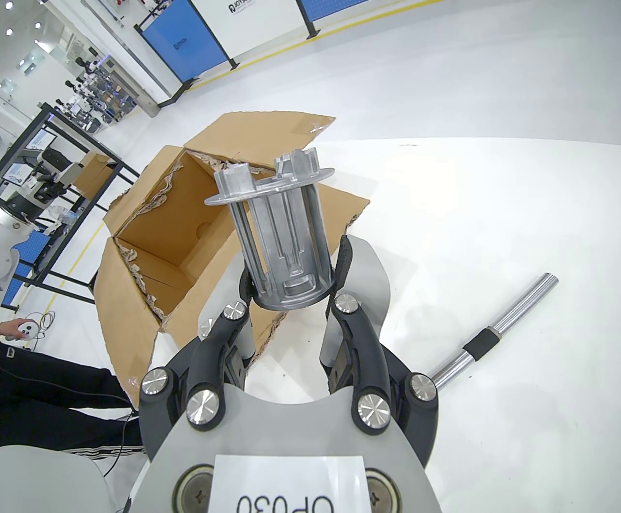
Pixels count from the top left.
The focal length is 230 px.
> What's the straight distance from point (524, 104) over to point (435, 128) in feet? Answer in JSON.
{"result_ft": 1.4}
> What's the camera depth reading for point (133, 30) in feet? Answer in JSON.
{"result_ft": 11.0}
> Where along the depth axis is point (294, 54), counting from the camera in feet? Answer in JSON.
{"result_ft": 8.0}
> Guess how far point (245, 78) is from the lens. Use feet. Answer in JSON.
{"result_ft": 9.2}
